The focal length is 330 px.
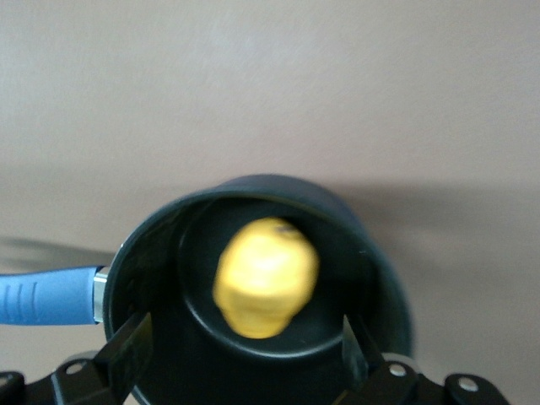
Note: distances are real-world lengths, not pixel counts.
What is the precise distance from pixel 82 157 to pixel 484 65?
29.5 centimetres

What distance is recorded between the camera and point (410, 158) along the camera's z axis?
222mm

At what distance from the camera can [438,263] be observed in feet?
0.762

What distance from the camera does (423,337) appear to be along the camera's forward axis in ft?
0.805

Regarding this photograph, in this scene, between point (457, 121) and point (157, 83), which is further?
point (157, 83)

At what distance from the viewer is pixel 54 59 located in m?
0.245

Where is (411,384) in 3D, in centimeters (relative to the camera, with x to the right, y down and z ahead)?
(4.2, 5.5, 9.8)

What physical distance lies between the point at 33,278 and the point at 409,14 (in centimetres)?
28.3

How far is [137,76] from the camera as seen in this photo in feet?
0.781

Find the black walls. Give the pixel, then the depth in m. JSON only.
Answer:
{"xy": [384, 278], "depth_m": 0.197}

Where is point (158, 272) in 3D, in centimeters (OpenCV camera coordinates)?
(-8.3, 5.0, 23.7)

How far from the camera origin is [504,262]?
0.224 meters

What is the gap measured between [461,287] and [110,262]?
0.278 meters

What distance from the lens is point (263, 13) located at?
0.216 metres

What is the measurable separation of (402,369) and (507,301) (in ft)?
0.584

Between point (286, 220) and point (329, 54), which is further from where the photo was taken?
point (286, 220)

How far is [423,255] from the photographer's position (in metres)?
0.234
